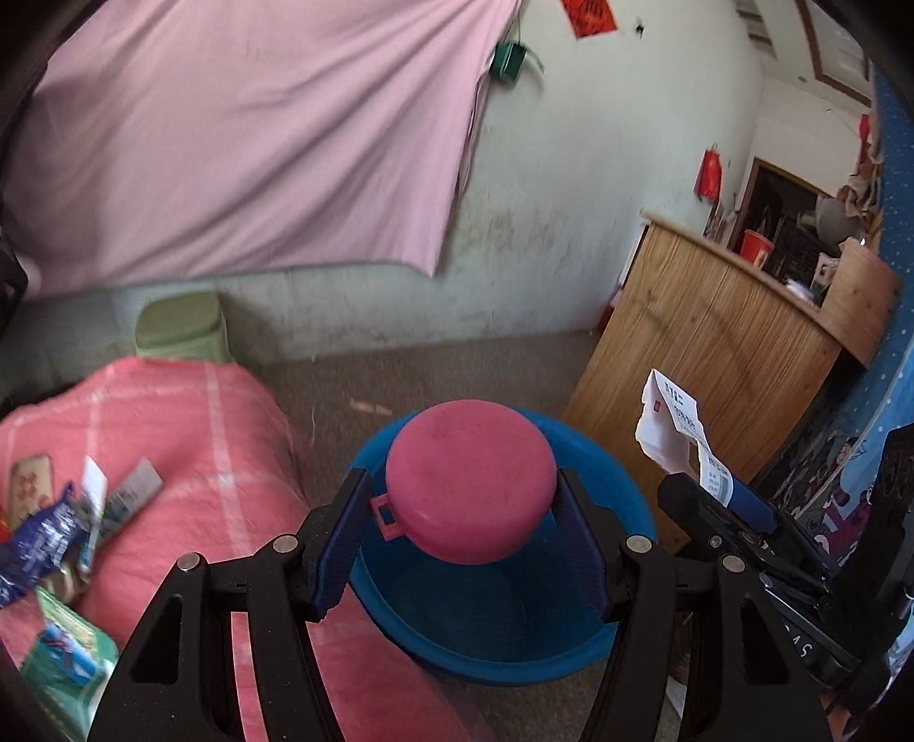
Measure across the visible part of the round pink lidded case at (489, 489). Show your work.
True size ≈ 4.2 cm
Endpoints: (388, 453), (548, 511)
Apparent size = √((548 - 388)² + (511 - 453)²) = 170 px
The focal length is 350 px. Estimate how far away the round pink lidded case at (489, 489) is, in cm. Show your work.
Distance from the camera = focal length · true size / apparent size = 350 · 4.2 / 170 = 8.6 cm
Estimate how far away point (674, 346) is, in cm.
49.6
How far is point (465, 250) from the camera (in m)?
1.158
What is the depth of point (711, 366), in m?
0.446
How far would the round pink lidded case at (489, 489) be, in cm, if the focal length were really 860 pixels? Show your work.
Distance from the camera = focal length · true size / apparent size = 860 · 4.2 / 170 = 21.2 cm
